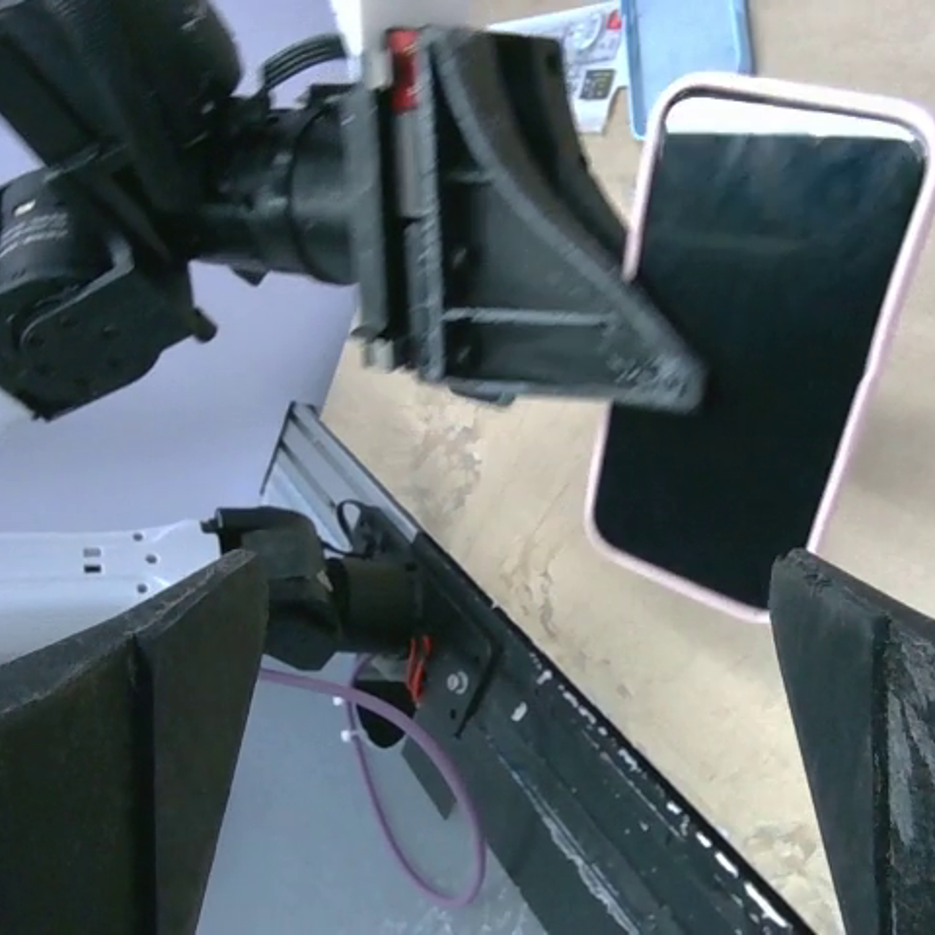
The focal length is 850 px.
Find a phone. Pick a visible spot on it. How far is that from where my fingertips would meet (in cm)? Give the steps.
Where the fingertips would meet: pixel (518, 568), depth ≈ 15.0 cm
Phone: pixel (789, 174), depth ≈ 21.0 cm
Forward = object depth - fingertip depth = 21.0 - 15.0 = 6.0 cm
Right of the fingertips ≈ 6.7 cm
Down from the fingertips ≈ -9.2 cm
Straight-line distance = √(forward² + right² + down²) = √(6.0² + 6.7² + (-9.2)²) = 12.9 cm
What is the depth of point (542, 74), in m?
0.258
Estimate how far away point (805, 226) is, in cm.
21.3
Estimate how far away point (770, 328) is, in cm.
22.7
